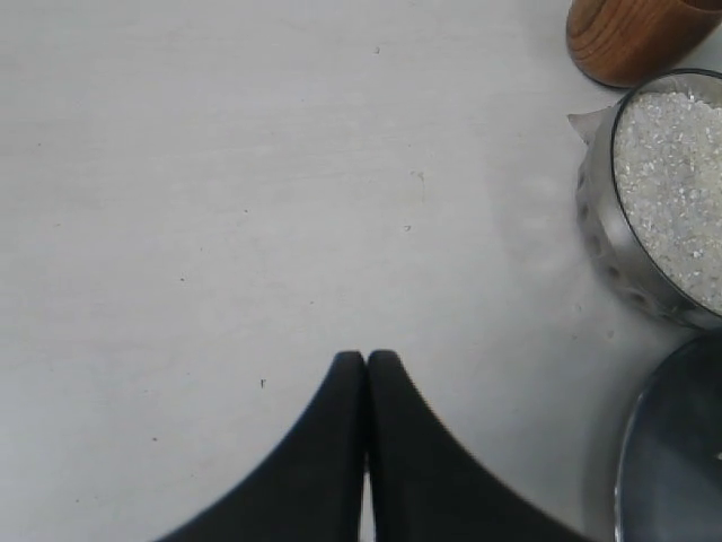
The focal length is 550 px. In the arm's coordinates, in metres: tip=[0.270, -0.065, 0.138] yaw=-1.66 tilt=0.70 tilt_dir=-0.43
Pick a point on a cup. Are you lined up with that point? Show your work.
Cup: pixel (632, 40)
Where the gripper would land if lowered straight down: (272, 405)
Offset right in the picture ≈ 0.194 m
Offset up in the picture ≈ 0.207 m
Picture right, in the arm's axes = (cos(yaw), sin(yaw)) = (cos(-1.66), sin(-1.66)) = (-0.089, -0.996)
Picture up, in the arm's axes = (-sin(yaw), cos(yaw)) = (0.996, -0.089)
Move = offset right * picture right + offset up * picture up = 0.194 * (-0.089, -0.996) + 0.207 * (0.996, -0.089) = (0.189, -0.212) m
Goal = tip + move = (0.270, -0.065) + (0.189, -0.212) = (0.459, -0.277) m
Distance to move = sqrt(0.189^2 + (-0.212)^2) = 0.284 m
Lined up (within 0.02 m)? 0.284 >= 0.02, so no
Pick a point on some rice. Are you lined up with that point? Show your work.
Rice: pixel (677, 192)
Where the gripper would land if lowered straight down: (272, 405)
Offset right in the picture ≈ 0.195 m
Offset up in the picture ≈ 0.107 m
Picture right, in the arm's axes = (cos(yaw), sin(yaw)) = (cos(-1.66), sin(-1.66)) = (-0.089, -0.996)
Picture up, in the arm's axes = (-sin(yaw), cos(yaw)) = (0.996, -0.089)
Move = offset right * picture right + offset up * picture up = 0.195 * (-0.089, -0.996) + 0.107 * (0.996, -0.089) = (0.089, -0.204) m
Goal = tip + move = (0.270, -0.065) + (0.089, -0.204) = (0.359, -0.269) m
Distance to move = sqrt(0.089^2 + (-0.204)^2) = 0.223 m
Lined up (within 0.02 m)? 0.223 >= 0.02, so no
